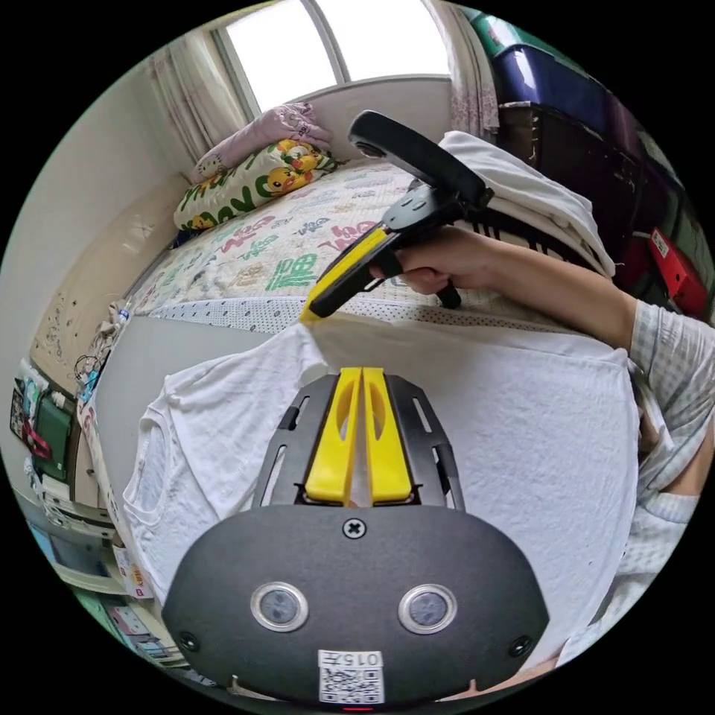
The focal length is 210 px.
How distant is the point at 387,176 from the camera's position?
677 mm

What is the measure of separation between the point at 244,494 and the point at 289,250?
50.1 centimetres

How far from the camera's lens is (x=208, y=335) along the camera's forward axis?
362mm

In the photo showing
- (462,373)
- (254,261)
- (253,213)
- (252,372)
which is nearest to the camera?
(462,373)

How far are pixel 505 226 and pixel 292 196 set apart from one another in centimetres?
99.7

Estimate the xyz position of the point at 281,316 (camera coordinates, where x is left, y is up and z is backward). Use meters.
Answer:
(0.130, 0.079, -0.330)

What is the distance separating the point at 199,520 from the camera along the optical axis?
0.175 metres

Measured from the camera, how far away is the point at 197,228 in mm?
1054

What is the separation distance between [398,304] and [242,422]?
0.256m

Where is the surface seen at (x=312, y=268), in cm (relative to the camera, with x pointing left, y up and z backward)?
(9.2, 18.8, -38.4)

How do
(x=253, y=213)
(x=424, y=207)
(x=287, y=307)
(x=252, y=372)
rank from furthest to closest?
(x=253, y=213), (x=287, y=307), (x=252, y=372), (x=424, y=207)

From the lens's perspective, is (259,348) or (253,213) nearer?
(259,348)

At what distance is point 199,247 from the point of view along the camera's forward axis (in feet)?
2.759

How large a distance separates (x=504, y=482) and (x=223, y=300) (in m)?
0.580

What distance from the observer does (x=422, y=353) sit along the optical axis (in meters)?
0.225

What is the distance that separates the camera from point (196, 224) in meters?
1.017

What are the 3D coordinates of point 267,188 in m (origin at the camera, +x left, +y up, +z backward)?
(0.494, 0.938, -0.816)

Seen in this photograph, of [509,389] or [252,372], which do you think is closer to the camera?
[509,389]

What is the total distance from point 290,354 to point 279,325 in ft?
0.284

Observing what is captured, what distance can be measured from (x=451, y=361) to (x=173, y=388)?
1.499 feet

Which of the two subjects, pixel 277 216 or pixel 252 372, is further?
pixel 277 216

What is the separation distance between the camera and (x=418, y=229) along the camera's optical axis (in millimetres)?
155

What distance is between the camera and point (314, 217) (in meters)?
0.542
